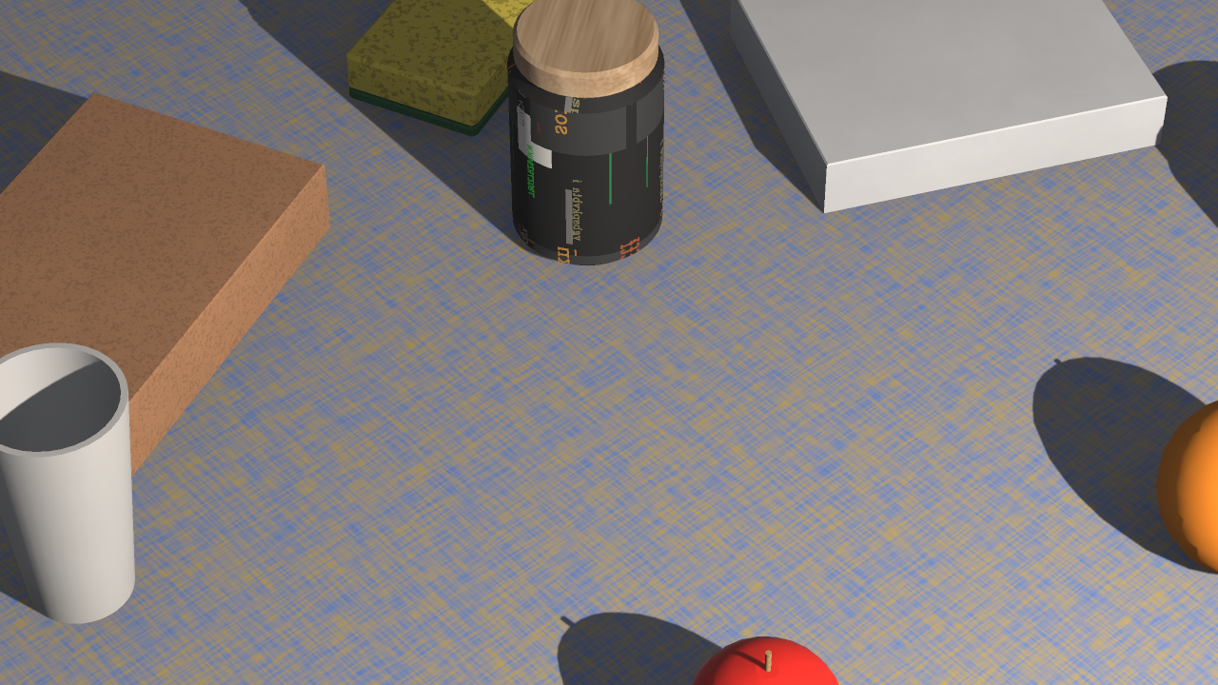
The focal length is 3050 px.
### Find the distance between the box near 151,248 and the camera. Answer in a sentence.
It's roughly 1.41m from the lens.

### Find the distance between the box near 151,248 and the cup near 70,486. Answer in a sentence.
It comes to 0.20m.

### Depth to pixel 593,211, please. Tell me briefly.
Maybe 1.43m.

